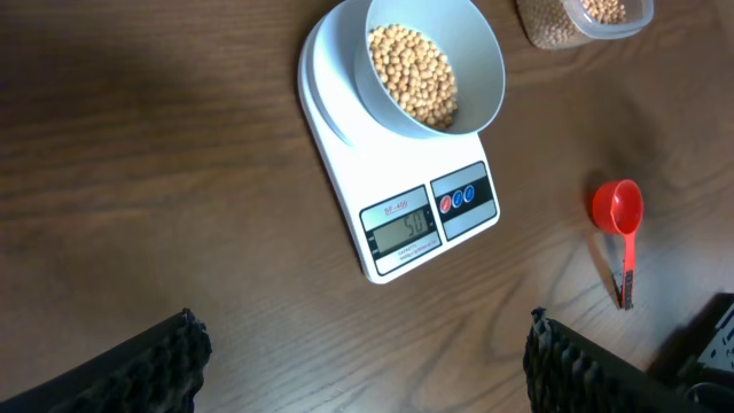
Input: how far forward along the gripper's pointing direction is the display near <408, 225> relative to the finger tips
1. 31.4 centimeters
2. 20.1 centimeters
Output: 2. 20.1 centimeters
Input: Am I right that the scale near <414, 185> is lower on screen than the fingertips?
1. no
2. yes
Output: 1. no
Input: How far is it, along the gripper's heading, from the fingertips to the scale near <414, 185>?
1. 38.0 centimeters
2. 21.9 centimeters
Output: 2. 21.9 centimeters
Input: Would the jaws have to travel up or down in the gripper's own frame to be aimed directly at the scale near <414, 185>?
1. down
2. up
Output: 1. down
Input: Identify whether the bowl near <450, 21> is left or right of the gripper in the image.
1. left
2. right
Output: 2. right
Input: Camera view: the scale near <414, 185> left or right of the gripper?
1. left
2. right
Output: 2. right
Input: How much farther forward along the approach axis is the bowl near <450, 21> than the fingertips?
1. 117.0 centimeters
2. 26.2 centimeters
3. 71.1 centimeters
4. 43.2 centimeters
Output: 2. 26.2 centimeters
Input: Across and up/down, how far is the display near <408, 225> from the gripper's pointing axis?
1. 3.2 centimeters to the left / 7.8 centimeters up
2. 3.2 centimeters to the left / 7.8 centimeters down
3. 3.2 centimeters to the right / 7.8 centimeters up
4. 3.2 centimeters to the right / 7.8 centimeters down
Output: 4. 3.2 centimeters to the right / 7.8 centimeters down
